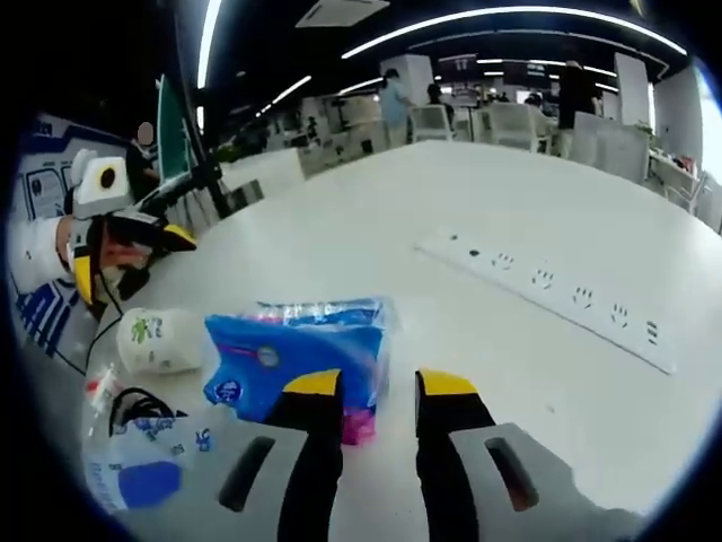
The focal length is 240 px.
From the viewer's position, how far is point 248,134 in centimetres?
372.5

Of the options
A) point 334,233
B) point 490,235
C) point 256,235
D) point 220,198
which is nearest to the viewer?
point 490,235

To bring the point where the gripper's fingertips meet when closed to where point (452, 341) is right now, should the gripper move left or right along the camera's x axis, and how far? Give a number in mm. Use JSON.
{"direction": "right", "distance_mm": 41}

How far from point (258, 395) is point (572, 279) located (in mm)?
265

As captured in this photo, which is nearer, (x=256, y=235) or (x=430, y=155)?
(x=256, y=235)

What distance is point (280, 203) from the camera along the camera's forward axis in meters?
0.468

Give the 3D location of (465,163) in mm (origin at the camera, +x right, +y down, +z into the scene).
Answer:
(209, -229, 487)

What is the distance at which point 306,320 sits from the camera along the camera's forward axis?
18.5cm

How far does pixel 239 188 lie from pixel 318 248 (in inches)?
68.54

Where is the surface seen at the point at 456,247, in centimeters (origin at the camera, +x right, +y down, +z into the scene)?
(8.2, -1.5, 23.0)

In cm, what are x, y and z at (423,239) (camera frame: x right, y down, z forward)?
(5.3, -2.5, 25.3)

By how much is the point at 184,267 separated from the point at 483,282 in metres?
0.453

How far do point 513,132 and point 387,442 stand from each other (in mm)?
2632

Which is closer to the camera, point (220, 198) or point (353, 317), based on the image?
point (353, 317)

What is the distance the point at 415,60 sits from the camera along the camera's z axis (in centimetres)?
352.7

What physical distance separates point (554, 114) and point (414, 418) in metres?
3.425

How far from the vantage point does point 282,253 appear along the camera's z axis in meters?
0.286

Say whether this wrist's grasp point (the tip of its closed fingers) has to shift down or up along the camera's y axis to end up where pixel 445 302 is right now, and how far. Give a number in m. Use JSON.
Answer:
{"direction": "up", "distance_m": 0.025}

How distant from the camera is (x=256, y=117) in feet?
12.105

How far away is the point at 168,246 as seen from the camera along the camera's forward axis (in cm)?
19.6

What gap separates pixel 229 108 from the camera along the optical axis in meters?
3.289

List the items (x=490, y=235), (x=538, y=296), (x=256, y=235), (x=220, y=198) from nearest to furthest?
(x=538, y=296) < (x=490, y=235) < (x=256, y=235) < (x=220, y=198)

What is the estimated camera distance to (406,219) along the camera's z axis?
298 mm

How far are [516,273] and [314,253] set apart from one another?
0.213m

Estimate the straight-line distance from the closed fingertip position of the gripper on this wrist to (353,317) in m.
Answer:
0.055

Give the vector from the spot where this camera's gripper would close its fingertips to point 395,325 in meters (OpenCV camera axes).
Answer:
(0.004, -0.010, 0.040)
